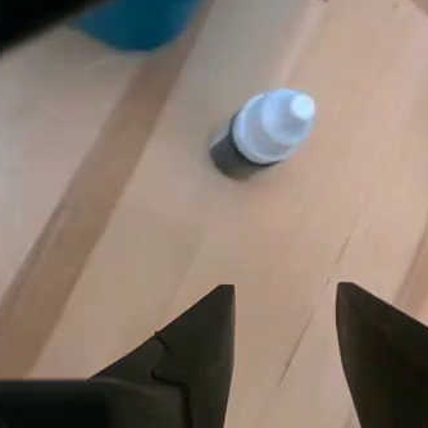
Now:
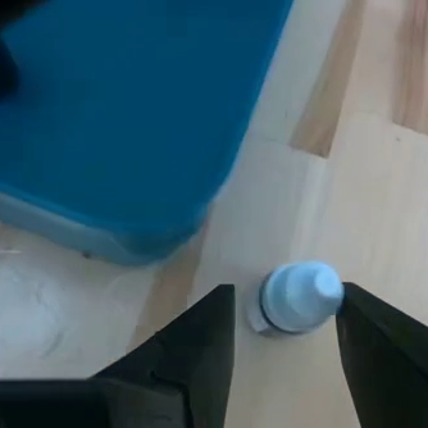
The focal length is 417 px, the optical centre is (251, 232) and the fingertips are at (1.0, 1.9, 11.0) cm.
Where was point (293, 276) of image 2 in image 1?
[270, 100]
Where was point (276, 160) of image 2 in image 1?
out of view
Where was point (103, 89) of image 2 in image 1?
out of view
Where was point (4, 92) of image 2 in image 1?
out of view
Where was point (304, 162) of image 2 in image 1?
out of view
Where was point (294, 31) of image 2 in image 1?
out of view
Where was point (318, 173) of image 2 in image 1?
[314, 14]
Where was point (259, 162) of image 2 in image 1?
out of view
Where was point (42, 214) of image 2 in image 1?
out of view
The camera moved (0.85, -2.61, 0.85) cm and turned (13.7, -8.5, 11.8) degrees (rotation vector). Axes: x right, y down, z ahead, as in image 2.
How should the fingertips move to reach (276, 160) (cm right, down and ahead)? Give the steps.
Match in image 1: out of view, so can't triangulate
Depth by eye: about 15.4 cm
Right of the camera = (x - centre x) * depth / focal length = (276 - 251) * 15.4 / 417 = 0.9 cm
Down from the camera = (y - centre y) * depth / focal length = (160 - 232) * 15.4 / 417 = -2.7 cm
Offset = (right, down, depth) - fingertips = (0.9, -2.7, 15.4) - (1.0, 1.9, 11.0) = (-0.1, -4.6, 4.4) cm
Between the fingers? no
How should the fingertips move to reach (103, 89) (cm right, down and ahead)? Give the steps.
Match in image 1: out of view, so can't triangulate
Depth by eye: about 14.8 cm
Right of the camera = (x - centre x) * depth / focal length = (103 - 251) * 14.8 / 417 = -5.3 cm
Down from the camera = (y - centre y) * depth / focal length = (89 - 232) * 14.8 / 417 = -5.1 cm
Offset = (right, down, depth) - fingertips = (-5.3, -5.1, 14.8) - (1.0, 1.9, 11.0) = (-6.3, -7.0, 3.8) cm
Between the fingers? no
